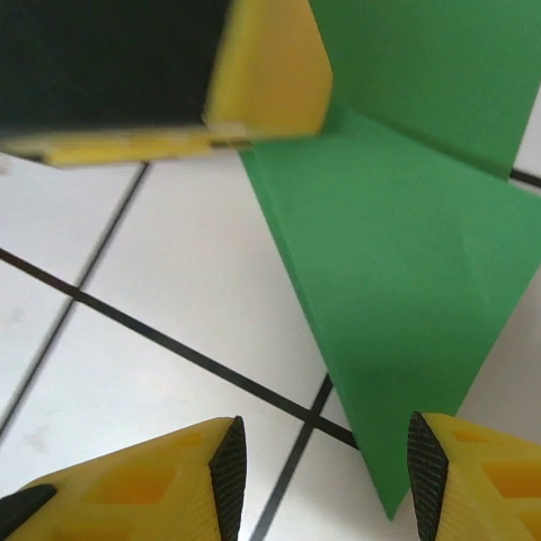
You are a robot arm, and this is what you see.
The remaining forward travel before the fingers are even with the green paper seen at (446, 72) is 10.7 centimeters.
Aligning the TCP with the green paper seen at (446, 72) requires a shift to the right.
